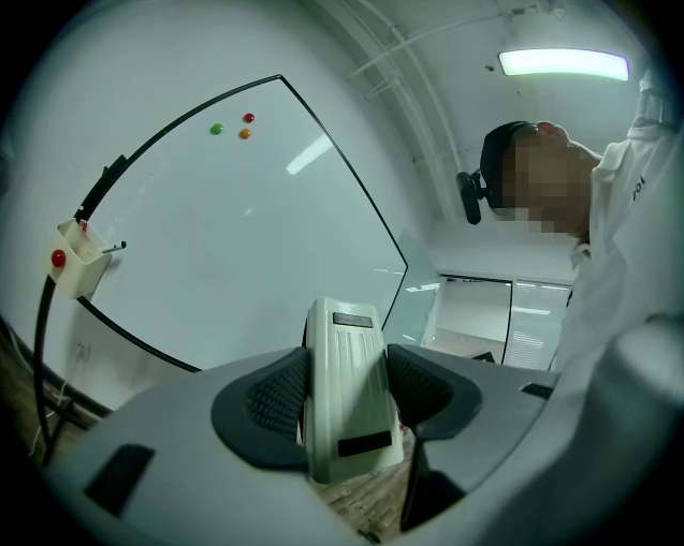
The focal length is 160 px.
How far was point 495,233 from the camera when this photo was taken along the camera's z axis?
1691 millimetres

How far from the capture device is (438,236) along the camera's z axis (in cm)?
223.5

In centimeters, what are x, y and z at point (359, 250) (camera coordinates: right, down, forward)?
(7.6, -10.0, 70.5)

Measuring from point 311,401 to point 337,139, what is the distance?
55.29 inches

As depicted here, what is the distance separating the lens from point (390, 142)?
1485mm

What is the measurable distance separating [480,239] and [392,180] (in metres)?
1.499

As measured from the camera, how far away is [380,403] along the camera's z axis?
0.256 ft

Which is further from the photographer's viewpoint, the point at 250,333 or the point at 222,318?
the point at 250,333

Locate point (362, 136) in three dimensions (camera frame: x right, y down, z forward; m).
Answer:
(0.175, -1.207, 1.171)

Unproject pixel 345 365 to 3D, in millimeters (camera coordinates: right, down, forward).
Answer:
(2, 56, 91)

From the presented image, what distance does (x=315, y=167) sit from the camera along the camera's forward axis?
509mm

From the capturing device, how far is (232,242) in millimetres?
370

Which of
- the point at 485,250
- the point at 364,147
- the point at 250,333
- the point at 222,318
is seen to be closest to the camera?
the point at 222,318

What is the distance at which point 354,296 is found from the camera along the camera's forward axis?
71.4 cm

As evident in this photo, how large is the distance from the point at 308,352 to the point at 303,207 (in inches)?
19.53

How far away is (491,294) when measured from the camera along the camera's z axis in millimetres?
2539

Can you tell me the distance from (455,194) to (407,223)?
105.5 centimetres

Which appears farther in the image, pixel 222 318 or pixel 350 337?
pixel 222 318

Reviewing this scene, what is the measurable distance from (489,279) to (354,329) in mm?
2275

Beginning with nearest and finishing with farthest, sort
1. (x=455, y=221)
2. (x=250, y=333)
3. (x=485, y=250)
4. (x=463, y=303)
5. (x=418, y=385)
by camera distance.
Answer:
1. (x=418, y=385)
2. (x=250, y=333)
3. (x=485, y=250)
4. (x=455, y=221)
5. (x=463, y=303)

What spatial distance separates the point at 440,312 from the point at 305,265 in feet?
11.556

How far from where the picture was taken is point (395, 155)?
1.571 m

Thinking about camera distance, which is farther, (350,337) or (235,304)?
(235,304)
